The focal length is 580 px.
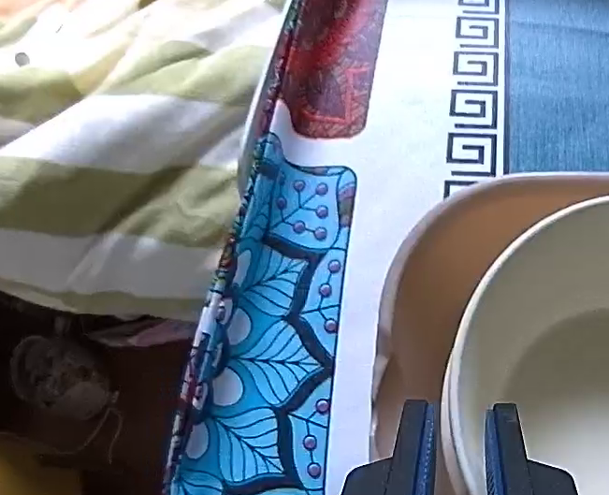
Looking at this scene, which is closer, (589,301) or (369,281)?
(589,301)

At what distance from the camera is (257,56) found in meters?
0.495

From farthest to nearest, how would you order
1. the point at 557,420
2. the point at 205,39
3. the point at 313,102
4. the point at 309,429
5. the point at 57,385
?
the point at 57,385 → the point at 205,39 → the point at 313,102 → the point at 309,429 → the point at 557,420

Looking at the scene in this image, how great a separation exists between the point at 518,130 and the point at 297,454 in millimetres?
163

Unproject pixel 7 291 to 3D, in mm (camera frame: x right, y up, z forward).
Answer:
(-332, -42, 575)

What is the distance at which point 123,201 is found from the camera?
0.508 meters

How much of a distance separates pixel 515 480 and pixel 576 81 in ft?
0.710

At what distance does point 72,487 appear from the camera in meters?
0.845

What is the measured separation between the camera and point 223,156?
0.492 metres

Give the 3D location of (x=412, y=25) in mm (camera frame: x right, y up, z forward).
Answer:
(49, 112, 273)

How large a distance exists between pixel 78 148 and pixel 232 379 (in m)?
0.353

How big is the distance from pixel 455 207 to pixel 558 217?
41 mm

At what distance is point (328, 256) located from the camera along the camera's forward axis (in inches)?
9.20

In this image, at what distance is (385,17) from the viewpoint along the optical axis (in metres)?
0.279

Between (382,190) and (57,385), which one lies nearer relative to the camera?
(382,190)

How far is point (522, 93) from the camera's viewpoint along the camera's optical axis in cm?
24.4

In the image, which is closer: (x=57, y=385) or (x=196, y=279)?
(x=196, y=279)

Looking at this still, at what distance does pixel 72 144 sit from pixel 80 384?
597 mm

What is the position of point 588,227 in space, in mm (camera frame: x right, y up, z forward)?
(68, 5, 127)

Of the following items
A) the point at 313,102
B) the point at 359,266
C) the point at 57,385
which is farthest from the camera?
the point at 57,385

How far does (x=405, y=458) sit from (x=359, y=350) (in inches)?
4.82

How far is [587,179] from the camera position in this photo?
0.155m

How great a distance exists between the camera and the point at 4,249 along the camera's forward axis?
52.3 centimetres
